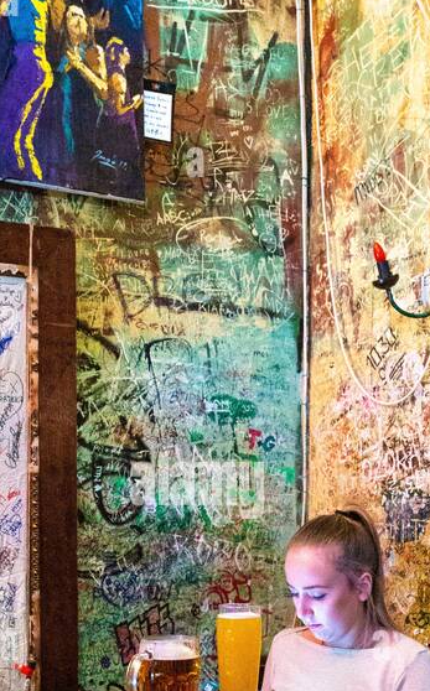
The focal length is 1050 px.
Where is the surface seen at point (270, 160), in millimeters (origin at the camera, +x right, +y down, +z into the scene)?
(162, -528, 3231)

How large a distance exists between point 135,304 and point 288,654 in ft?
3.34

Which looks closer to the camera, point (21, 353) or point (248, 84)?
point (21, 353)

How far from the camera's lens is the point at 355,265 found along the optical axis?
10.0ft

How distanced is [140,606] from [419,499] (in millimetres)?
793

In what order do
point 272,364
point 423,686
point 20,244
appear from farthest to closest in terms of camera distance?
1. point 272,364
2. point 20,244
3. point 423,686

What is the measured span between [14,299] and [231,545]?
93 cm

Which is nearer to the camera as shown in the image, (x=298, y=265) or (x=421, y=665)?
(x=421, y=665)

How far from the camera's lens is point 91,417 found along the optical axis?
8.94ft

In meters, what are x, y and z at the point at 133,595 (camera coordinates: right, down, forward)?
(-0.22, 0.67, 2.73)

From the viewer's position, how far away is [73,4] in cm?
281

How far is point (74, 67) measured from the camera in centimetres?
279

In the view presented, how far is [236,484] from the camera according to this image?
2997 mm

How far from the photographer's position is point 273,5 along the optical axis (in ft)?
10.8

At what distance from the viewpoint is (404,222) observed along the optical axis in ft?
9.54

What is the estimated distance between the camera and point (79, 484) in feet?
8.77

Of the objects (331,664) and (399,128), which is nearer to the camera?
(331,664)

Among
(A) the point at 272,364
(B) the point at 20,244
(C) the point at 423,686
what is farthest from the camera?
(A) the point at 272,364

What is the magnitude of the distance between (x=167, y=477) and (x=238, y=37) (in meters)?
1.29

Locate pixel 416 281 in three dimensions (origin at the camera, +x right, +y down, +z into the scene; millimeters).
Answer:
(530, -158, 2840)

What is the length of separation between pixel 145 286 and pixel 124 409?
0.34 metres

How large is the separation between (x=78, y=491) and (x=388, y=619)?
33.4 inches

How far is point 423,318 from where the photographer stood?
2.80 metres
